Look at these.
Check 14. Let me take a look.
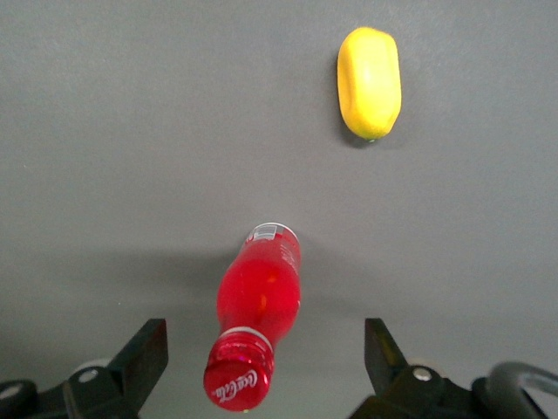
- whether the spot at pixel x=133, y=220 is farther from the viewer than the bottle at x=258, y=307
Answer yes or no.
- yes
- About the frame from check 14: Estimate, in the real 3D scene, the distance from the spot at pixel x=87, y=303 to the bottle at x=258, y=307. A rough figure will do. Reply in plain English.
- Close to 249 mm.
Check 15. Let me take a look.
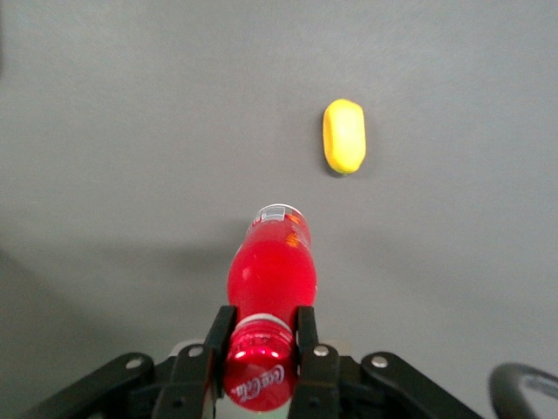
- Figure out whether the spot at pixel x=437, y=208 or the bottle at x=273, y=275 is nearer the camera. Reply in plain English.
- The bottle at x=273, y=275, I think.
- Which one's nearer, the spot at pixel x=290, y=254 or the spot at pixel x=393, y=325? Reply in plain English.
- The spot at pixel x=290, y=254, it seems.
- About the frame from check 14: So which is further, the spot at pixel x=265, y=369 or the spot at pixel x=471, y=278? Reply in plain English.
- The spot at pixel x=471, y=278 is further.
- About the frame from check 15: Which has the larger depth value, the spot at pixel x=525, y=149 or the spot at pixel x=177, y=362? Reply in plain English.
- The spot at pixel x=525, y=149 is further away.
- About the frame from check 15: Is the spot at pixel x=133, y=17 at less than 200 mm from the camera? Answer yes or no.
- no
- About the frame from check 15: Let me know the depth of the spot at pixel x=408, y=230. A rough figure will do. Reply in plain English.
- 438 mm from the camera.
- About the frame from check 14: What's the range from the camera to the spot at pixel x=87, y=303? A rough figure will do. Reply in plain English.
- The depth is 332 mm.
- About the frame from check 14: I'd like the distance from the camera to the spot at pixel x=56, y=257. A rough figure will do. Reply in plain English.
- Somewhere near 324 mm.
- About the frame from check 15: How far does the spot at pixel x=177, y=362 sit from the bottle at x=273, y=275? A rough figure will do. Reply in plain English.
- approx 71 mm
